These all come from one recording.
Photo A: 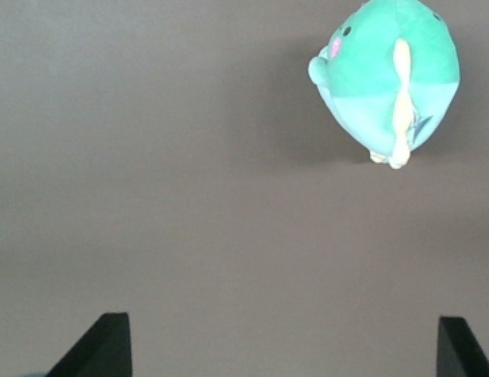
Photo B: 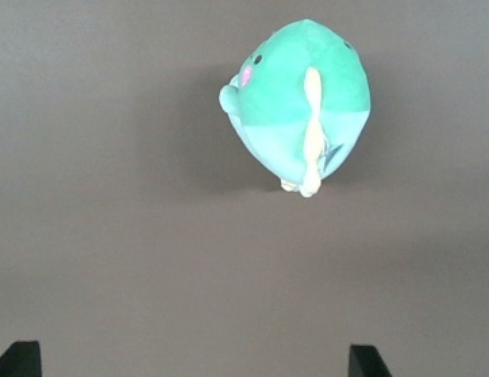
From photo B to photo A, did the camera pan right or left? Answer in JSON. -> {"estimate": "left"}
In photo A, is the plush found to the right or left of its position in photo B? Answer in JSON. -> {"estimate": "right"}
